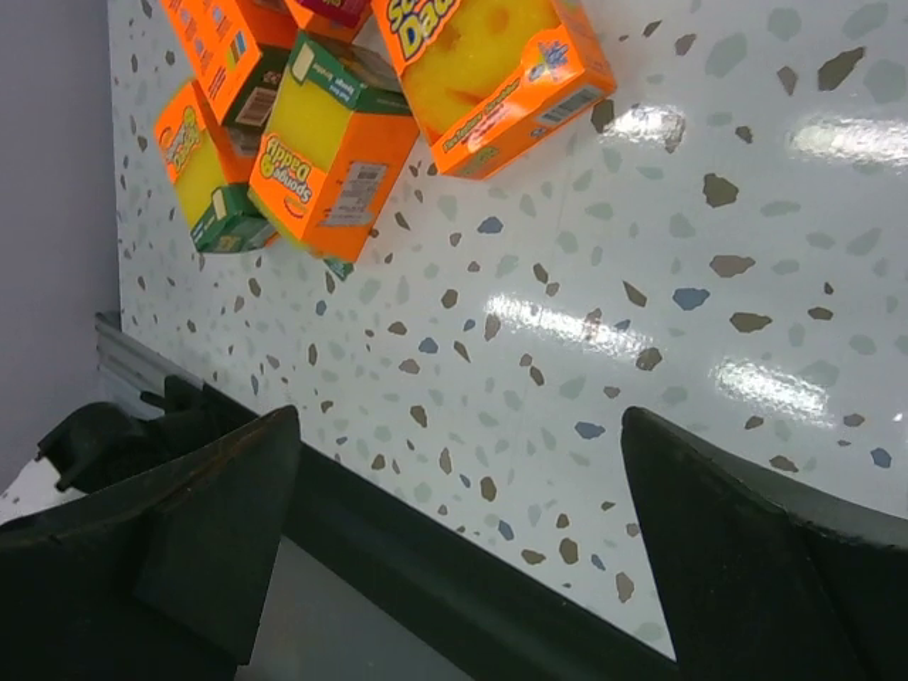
In a mirrored, selfie-style preview of this shot, which way from the orange sponge pack at (497, 74) is the yellow-sponge pack at (209, 159): left or right?
Right

Reading the picture like a line of English text, which of the yellow-sponge pack at (209, 159) or the orange sponge pack at (497, 74) would you reach first?
The yellow-sponge pack

